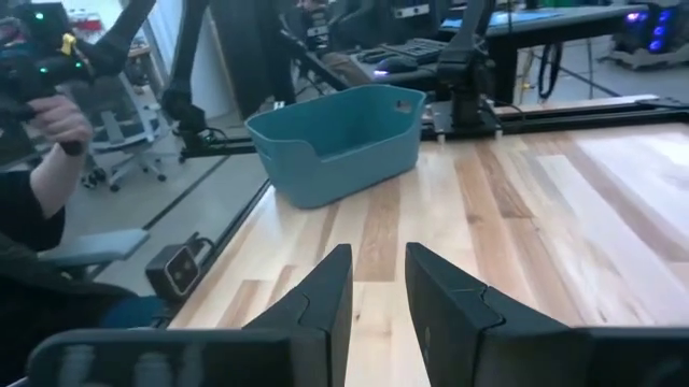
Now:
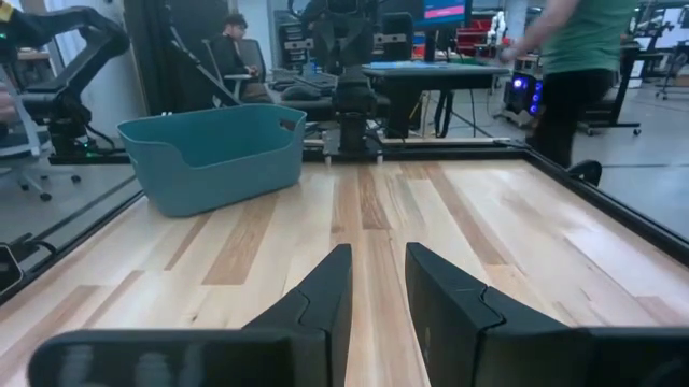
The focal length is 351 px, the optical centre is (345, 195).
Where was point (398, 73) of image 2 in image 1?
[505, 30]
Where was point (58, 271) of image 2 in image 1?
[222, 265]
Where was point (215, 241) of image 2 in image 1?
[352, 234]
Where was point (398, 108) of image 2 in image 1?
[502, 68]
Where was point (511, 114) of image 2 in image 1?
[623, 55]
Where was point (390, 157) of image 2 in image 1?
[510, 131]
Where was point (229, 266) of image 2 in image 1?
[374, 261]
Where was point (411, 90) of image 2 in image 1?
[516, 47]
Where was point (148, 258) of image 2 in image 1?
[294, 252]
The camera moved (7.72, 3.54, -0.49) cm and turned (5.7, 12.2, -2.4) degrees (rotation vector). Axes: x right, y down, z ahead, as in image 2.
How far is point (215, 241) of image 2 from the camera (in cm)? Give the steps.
Same point in image 1: (352, 234)
Lens distortion: small
With the camera's turn undone = (352, 234) rotated by (-5.7, -12.2, 2.4) degrees = (273, 270)
Disparity in x = 273 - 215 = 58 px
Pixels from centre = 273 - 345 = -72 px
Depth = (focal length * move right - pixels from centre * move ahead) / disparity = (351 * 7.72 - (-72) * (-0.49)) / 58 = (2709.72 - 35.28) / 58 = 2674.44 / 58 = 46.1 cm
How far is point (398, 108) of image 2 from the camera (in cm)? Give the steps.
Same point in image 1: (502, 68)
Lens distortion: small
With the camera's turn undone = (502, 68) rotated by (-5.7, -12.2, 2.4) degrees = (420, 118)
Disparity in x = 420 - 398 = 22 px
Pixels from centre = 420 - 345 = 75 px
Depth = (focal length * move right - pixels from centre * move ahead) / disparity = (351 * 7.72 - 75 * (-0.49)) / 22 = (2709.72 - (-36.75)) / 22 = 2746.47 / 22 = 124.8 cm
